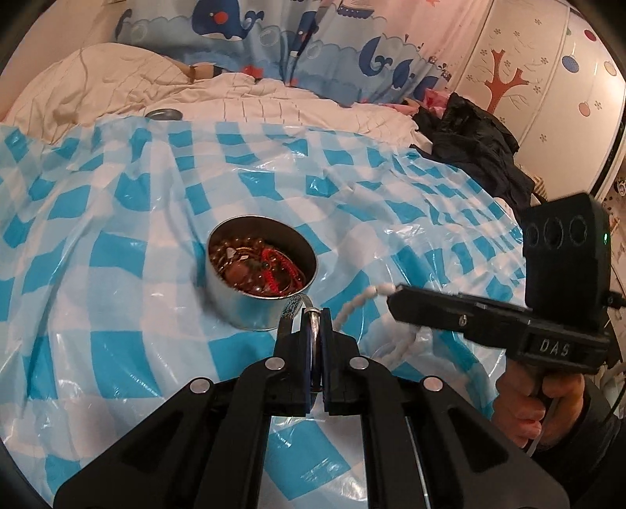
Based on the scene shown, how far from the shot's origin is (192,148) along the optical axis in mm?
375

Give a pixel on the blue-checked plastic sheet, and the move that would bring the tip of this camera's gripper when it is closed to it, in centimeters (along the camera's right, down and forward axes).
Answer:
(117, 219), offset (-20.1, -7.2, 6.1)

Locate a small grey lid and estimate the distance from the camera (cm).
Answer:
[163, 114], 42.8 cm

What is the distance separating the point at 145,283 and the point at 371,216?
0.28m

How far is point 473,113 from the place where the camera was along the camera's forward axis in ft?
2.45

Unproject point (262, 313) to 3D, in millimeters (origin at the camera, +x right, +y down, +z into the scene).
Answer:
(-37, 45, 180)

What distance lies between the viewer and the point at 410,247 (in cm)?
28.1

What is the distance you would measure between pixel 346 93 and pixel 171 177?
89.5cm

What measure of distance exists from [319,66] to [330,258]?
90.7 cm

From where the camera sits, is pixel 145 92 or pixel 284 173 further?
pixel 145 92

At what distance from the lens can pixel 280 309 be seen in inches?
7.16

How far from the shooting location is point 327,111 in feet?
2.29

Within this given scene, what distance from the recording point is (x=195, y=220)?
24.7cm

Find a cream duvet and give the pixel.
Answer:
(117,74)

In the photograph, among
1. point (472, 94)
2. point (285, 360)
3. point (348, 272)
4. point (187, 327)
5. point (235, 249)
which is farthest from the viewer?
point (472, 94)

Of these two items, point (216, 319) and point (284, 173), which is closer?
point (216, 319)

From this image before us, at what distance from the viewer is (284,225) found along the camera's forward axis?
0.23m

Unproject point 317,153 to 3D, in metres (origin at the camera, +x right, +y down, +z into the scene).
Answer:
(0.014, -0.207, 0.464)

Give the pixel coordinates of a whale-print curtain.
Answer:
[313, 43]

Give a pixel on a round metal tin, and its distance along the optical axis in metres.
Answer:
(258, 274), 0.199 metres

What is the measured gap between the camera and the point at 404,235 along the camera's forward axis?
297mm

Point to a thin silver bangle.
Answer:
(314, 327)

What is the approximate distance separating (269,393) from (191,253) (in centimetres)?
19.2
